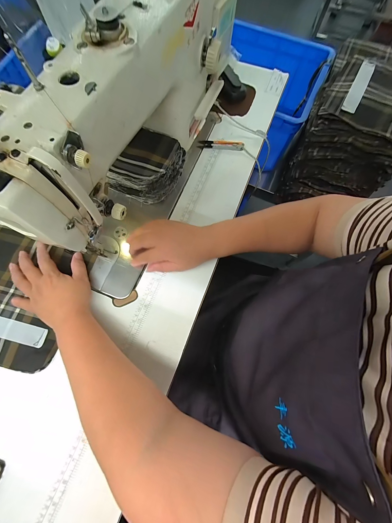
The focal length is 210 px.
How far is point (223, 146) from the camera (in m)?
0.462
